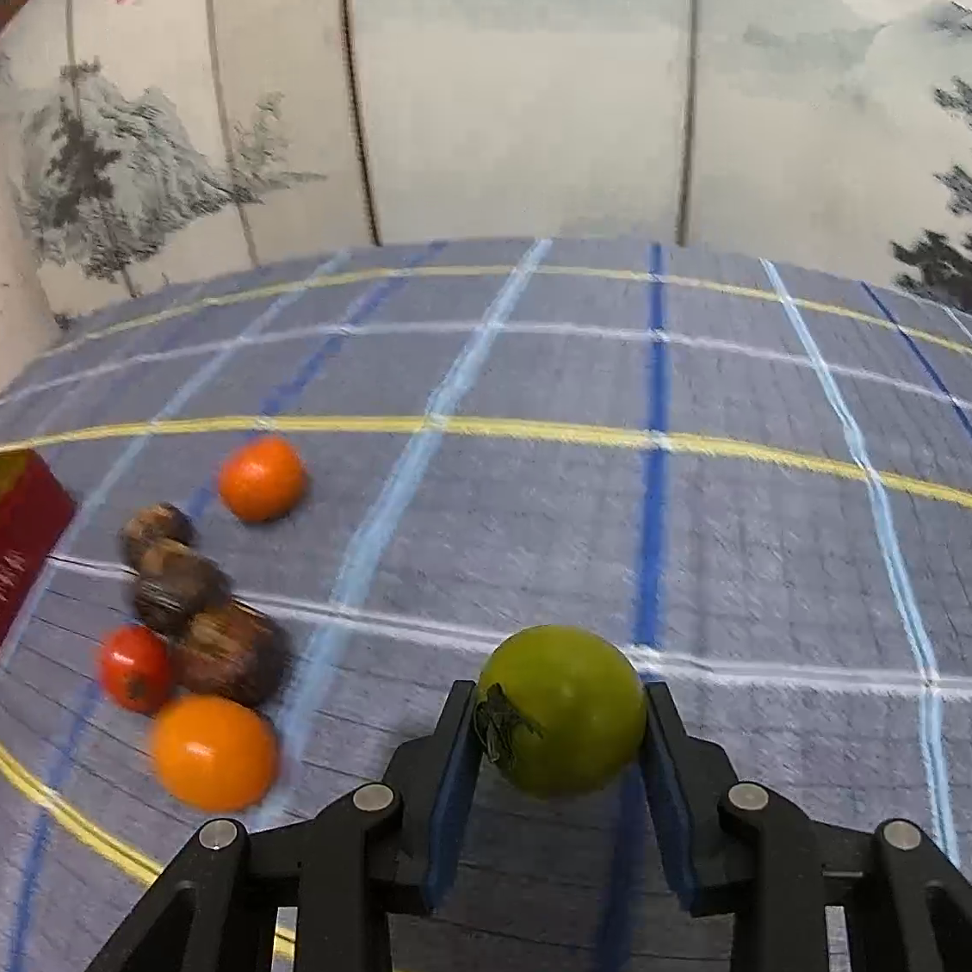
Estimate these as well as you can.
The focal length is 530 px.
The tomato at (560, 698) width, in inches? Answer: 1.3 in
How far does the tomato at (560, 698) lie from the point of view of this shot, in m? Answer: 0.095 m
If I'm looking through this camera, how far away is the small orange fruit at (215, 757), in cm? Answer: 11.5 cm
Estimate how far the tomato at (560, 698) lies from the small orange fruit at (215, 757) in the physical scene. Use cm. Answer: 10.0 cm
